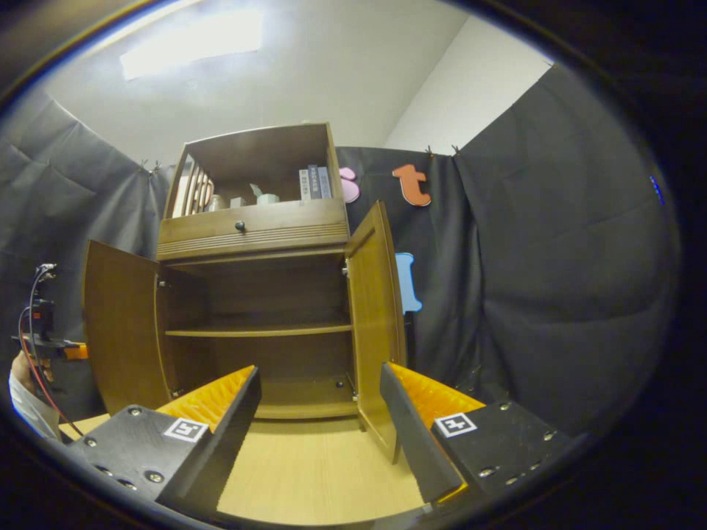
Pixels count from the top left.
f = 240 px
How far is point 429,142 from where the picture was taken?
157.3 centimetres
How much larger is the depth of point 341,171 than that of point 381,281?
73.4 centimetres
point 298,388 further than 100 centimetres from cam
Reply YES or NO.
NO
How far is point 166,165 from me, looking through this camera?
83.4 centimetres
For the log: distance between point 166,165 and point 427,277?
146.2 centimetres
